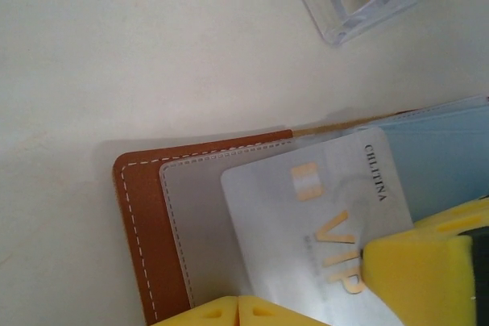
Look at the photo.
If air were blown at the card holder located at (138, 243) from the photo's middle outward, which way would the card holder located at (138, 243) be pushed, left or right?
a. left b. right
-> a
Suppose a camera move to centre the card holder located at (138, 243) is too large. Which side of centre will the card holder located at (138, 243) end up on, left or right?
a. left b. right
-> b
